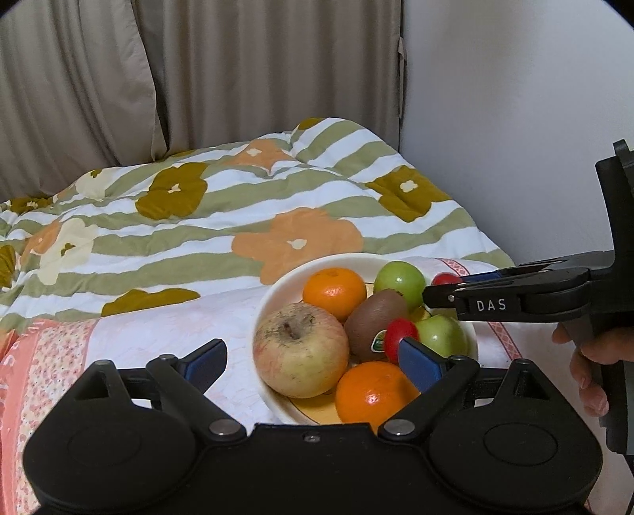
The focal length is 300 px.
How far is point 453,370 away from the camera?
0.087 metres

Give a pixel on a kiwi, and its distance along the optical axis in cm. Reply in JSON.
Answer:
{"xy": [375, 323], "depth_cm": 21.9}

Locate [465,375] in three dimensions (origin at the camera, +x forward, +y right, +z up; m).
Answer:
(0.083, 0.050, -0.033)

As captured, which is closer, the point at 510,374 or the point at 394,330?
the point at 510,374

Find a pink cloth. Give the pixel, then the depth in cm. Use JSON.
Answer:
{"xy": [167, 329], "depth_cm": 27.8}

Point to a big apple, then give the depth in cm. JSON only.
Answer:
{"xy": [301, 351], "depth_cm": 18.8}

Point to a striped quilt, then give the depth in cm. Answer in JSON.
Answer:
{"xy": [206, 222], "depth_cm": 70.3}

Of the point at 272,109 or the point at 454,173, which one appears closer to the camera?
the point at 454,173

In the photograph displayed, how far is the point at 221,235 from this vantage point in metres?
0.657

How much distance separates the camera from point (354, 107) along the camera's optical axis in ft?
3.774

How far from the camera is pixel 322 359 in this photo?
0.614 feet

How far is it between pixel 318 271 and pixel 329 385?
0.362 feet

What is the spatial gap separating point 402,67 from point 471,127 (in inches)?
17.64

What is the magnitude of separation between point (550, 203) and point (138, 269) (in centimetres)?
103.7

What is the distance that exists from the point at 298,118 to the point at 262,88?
20.9cm

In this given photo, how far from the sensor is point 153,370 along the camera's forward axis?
0.087 m

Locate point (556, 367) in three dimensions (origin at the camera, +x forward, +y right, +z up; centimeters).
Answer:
(21.4, 25.0, -9.5)

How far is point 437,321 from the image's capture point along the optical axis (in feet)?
0.704

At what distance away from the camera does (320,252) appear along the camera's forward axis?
0.605 m

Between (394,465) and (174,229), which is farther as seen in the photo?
(174,229)

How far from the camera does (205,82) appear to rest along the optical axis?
0.910 metres
